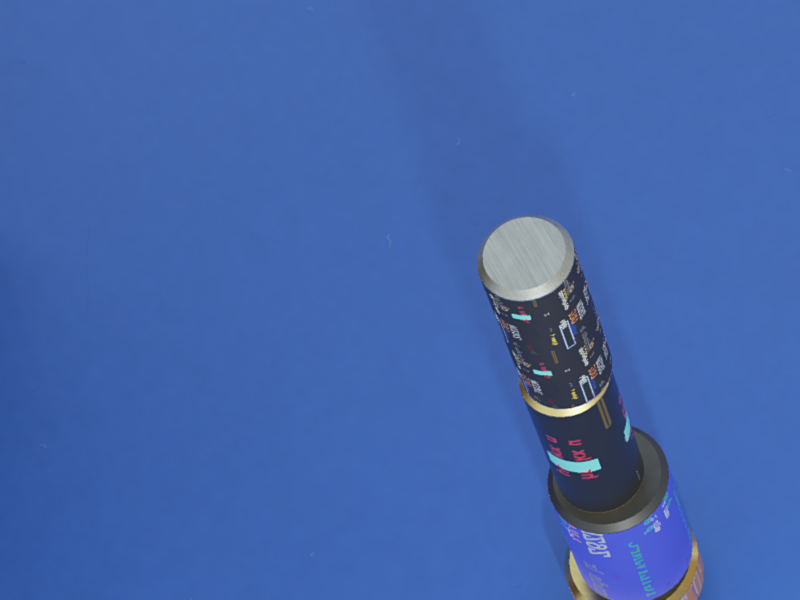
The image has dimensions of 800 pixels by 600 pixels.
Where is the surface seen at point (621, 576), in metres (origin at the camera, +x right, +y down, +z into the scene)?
(0.136, 0.169, 2.038)

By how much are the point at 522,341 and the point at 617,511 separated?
0.217m

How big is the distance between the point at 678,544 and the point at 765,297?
9.10 inches

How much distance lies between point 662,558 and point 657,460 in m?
0.072

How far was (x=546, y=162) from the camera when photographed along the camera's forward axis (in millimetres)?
2293

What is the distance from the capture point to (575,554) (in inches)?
80.59

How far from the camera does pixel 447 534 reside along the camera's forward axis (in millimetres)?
2168

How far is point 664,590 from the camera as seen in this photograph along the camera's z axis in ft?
6.783

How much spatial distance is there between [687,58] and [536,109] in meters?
0.110

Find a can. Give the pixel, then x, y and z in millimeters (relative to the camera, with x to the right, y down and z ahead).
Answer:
[590, 450], at (110, 87, 1916)

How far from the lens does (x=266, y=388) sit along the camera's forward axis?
2.253 meters

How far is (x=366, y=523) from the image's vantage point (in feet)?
7.170

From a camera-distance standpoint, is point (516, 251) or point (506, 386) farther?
point (506, 386)

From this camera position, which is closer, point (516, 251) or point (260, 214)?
point (516, 251)

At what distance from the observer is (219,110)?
2.375 m

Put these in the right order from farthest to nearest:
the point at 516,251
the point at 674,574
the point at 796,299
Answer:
the point at 796,299, the point at 674,574, the point at 516,251

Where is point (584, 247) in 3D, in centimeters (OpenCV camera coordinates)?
(12.5, -3.6, 225.3)

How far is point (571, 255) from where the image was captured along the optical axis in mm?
1770
